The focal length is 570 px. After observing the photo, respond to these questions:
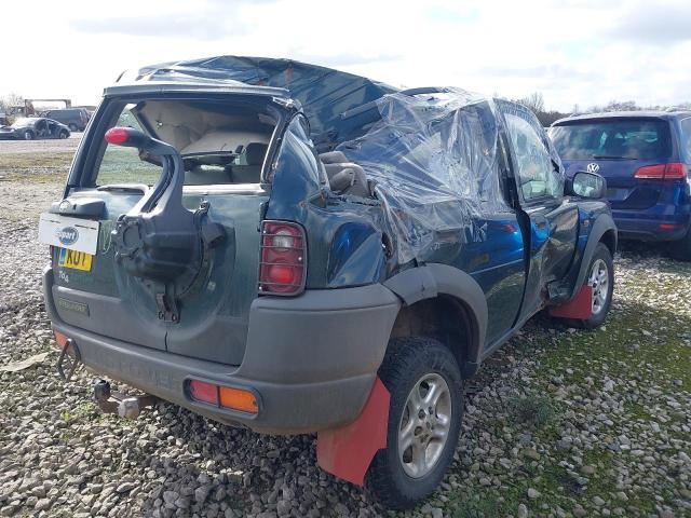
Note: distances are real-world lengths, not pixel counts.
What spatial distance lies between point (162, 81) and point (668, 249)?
707 cm

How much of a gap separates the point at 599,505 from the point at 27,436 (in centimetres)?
306

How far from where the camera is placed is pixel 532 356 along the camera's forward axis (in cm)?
445

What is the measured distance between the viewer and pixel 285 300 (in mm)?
2096

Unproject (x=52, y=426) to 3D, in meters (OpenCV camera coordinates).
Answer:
(-1.70, 0.98, 3.33)

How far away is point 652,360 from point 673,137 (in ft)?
11.8

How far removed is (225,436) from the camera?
3.21m

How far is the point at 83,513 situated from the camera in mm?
2656

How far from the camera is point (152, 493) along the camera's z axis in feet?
9.09

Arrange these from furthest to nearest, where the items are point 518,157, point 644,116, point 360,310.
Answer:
point 644,116 → point 518,157 → point 360,310

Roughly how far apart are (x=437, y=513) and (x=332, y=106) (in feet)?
7.57

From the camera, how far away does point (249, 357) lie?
83.7 inches

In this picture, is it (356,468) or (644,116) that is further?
(644,116)

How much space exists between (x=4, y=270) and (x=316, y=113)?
488cm

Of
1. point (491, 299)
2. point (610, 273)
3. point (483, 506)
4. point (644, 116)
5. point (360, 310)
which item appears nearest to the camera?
point (360, 310)

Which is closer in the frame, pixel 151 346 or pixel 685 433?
pixel 151 346

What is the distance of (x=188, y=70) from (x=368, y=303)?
164 centimetres

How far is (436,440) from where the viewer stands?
2.80 meters

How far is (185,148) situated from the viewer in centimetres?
304

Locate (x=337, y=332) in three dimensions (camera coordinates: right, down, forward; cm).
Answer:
(-3, 27, 212)

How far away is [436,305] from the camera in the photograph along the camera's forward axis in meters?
2.99

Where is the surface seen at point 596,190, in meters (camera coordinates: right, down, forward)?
(1.98, -0.54, 4.53)
